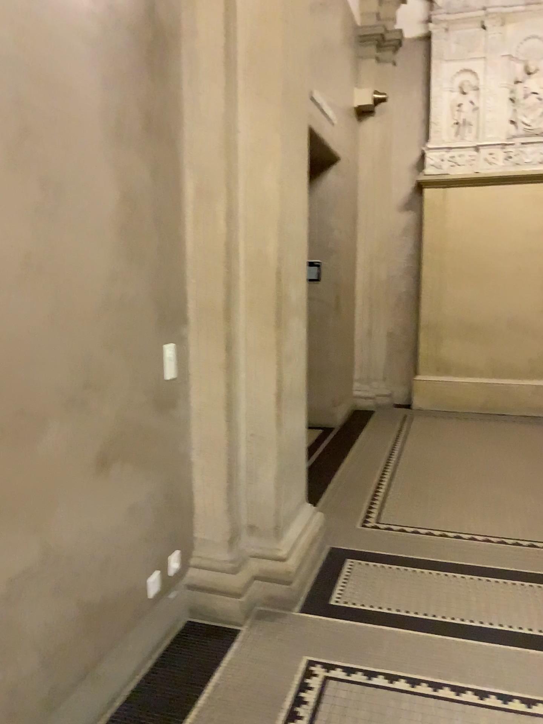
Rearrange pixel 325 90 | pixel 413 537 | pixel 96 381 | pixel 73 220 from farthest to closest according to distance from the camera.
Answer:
pixel 325 90, pixel 413 537, pixel 96 381, pixel 73 220

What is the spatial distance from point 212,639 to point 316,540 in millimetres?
897

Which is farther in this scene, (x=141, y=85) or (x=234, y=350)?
(x=234, y=350)

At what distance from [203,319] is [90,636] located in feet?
4.18

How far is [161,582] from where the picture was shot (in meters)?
2.48

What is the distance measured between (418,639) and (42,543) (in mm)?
1599

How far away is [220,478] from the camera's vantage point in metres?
2.72

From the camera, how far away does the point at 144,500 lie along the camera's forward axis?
2316 millimetres

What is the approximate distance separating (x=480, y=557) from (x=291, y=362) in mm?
1492

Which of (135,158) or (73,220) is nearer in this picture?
(73,220)

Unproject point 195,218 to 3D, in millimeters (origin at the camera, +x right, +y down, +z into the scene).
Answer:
(-324, -594, 2521)

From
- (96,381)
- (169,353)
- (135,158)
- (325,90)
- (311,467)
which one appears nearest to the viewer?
(96,381)

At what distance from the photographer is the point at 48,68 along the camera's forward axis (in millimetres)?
1689

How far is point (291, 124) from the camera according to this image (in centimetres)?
281

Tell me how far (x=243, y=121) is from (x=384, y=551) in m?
2.34

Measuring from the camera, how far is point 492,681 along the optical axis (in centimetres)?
223

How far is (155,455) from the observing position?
2.39 metres

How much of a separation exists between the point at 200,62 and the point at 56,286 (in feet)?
4.17

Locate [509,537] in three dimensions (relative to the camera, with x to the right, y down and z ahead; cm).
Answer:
(137, 103, 348)

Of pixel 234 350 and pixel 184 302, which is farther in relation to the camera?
pixel 234 350

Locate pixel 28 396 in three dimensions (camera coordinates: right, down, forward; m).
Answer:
(-0.67, 0.10, 1.66)

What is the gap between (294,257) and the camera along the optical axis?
2943 millimetres

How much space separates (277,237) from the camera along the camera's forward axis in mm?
2746
